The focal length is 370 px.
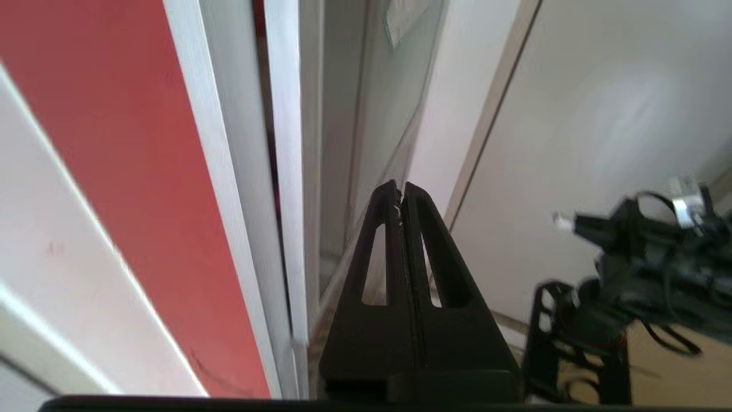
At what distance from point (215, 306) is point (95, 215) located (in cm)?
14.3

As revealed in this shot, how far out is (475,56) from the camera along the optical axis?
2.580 feet

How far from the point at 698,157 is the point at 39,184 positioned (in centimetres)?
103.0

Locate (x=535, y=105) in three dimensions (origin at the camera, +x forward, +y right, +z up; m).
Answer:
(0.793, 0.358, 0.221)

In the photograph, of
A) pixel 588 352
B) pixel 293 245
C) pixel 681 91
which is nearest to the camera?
pixel 293 245

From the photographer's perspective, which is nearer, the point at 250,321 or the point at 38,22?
the point at 38,22

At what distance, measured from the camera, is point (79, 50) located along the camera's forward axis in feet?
0.733

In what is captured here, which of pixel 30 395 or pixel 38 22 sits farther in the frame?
pixel 30 395

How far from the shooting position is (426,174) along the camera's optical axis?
103.2 centimetres

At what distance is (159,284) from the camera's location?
0.401 metres

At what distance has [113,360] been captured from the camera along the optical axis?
417mm

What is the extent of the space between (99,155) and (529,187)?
2.965 feet

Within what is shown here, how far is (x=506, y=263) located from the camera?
1.140m

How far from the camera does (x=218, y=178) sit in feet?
0.827

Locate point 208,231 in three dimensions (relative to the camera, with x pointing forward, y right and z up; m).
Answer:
(0.300, -0.128, -0.018)

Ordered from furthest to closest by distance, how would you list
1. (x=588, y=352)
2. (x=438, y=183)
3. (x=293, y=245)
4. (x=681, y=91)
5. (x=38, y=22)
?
(x=438, y=183)
(x=681, y=91)
(x=588, y=352)
(x=293, y=245)
(x=38, y=22)

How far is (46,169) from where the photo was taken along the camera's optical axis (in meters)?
0.299

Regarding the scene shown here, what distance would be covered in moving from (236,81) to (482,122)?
761 millimetres

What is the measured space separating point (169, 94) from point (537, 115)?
773 millimetres

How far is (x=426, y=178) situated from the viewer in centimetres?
104.1

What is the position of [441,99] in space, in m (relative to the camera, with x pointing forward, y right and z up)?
(0.882, 0.174, 0.259)

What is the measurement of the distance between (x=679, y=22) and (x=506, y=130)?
1.114 ft

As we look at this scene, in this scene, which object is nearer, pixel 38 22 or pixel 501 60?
pixel 38 22
